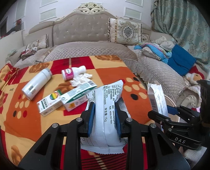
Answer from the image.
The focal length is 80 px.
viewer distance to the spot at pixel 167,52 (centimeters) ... 91.2
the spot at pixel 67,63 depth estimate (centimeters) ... 44.8
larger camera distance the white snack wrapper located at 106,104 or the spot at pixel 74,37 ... spot at pixel 74,37
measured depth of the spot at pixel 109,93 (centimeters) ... 12.3
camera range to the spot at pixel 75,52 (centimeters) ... 94.8
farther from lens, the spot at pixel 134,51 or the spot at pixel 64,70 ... spot at pixel 134,51
